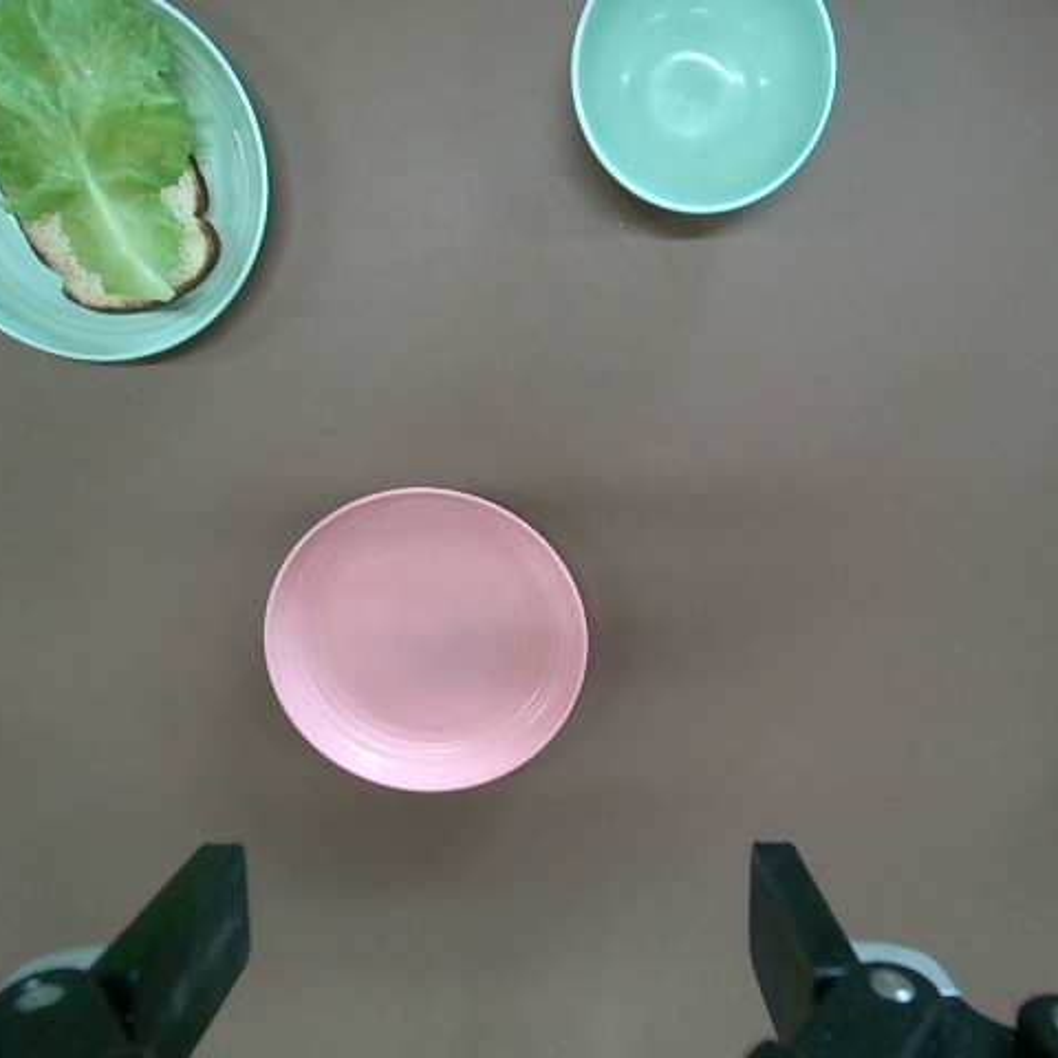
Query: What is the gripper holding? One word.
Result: Nothing
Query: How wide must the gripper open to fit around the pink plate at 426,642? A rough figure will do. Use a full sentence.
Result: The pink plate at 426,642 has a width of 20 cm.
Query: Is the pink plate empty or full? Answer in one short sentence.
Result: The pink plate is empty.
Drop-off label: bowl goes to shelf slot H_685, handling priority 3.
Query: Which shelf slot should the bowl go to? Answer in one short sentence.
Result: The bowl should go to shelf slot H_685.
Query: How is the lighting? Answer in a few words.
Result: Soft and slightly dim
